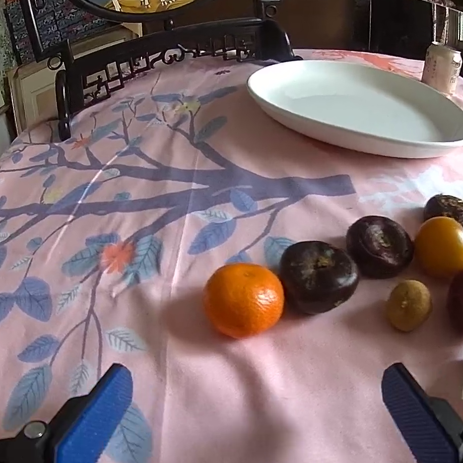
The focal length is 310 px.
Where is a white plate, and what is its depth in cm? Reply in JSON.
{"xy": [363, 108], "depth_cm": 30.9}
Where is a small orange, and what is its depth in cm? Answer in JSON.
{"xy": [243, 296], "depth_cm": 13.5}
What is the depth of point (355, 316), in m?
0.16
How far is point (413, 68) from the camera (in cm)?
49.0
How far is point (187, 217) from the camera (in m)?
0.21
